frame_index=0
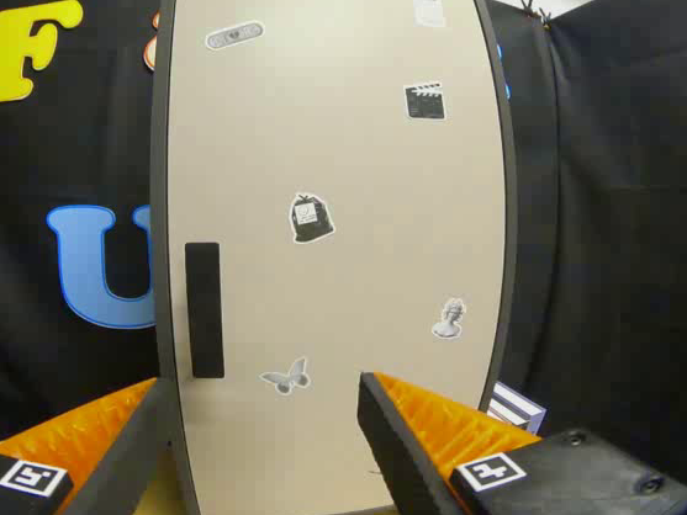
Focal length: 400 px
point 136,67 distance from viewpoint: 28.2 in
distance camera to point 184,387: 14.5 in
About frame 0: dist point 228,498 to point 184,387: 8.2 in
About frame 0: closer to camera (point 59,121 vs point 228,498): point 228,498
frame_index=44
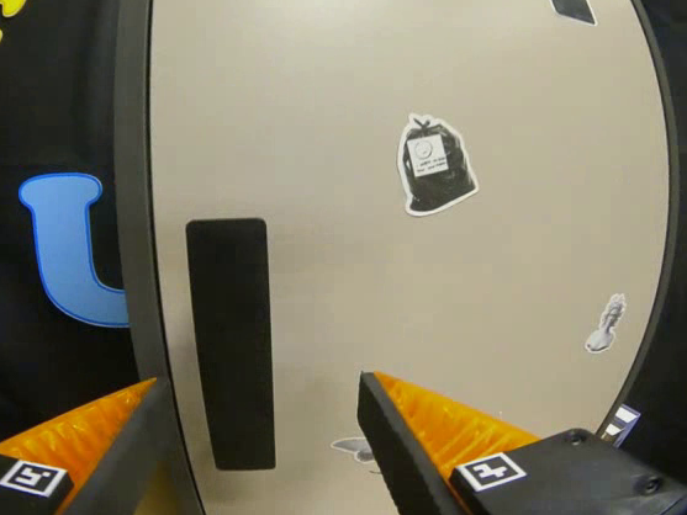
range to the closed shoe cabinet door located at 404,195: 7.4 in
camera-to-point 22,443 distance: 2.9 in
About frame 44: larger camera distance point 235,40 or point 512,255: point 512,255
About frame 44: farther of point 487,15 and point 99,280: point 99,280
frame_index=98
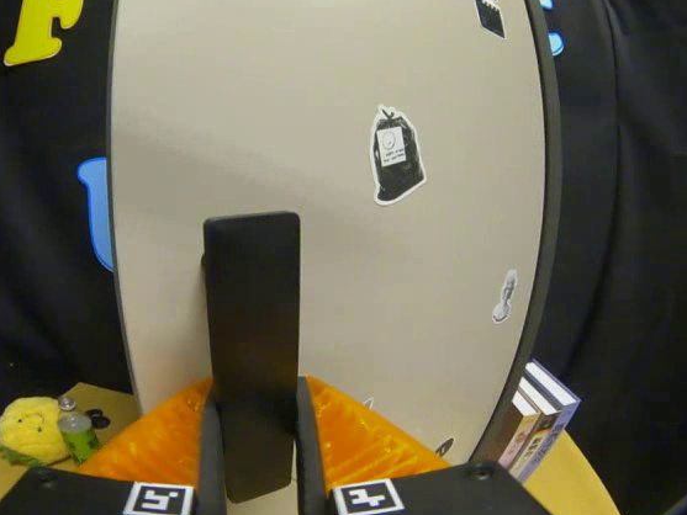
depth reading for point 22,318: 28.3 in
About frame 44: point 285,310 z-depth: 7.4 in
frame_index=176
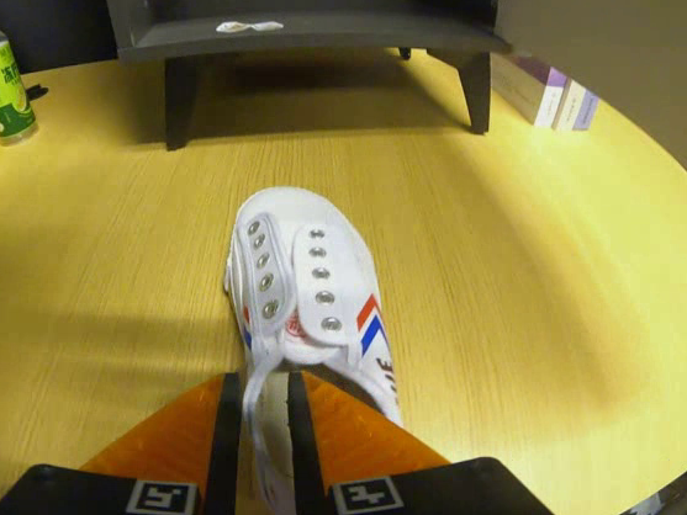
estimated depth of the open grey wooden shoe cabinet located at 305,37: 10.9 in
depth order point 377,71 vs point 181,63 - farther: point 377,71
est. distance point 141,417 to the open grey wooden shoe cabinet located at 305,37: 13.0 in
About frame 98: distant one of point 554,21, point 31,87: point 554,21
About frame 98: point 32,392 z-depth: 29.5 in
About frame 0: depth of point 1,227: 25.2 in
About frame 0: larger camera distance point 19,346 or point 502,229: point 19,346
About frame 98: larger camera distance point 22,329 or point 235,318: point 22,329
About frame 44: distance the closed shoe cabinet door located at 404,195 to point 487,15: 5.1 in
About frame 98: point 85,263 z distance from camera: 28.4 in
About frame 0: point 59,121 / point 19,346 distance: 23.5 in
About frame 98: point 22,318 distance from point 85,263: 10.2 in
